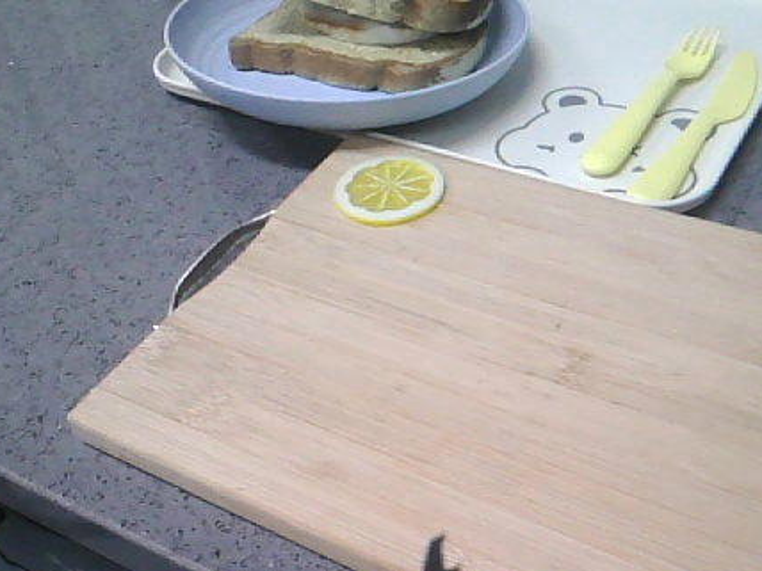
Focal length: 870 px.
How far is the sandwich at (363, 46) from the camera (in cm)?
53.6
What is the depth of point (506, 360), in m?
0.383
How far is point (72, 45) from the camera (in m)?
0.647
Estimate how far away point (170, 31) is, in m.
0.548
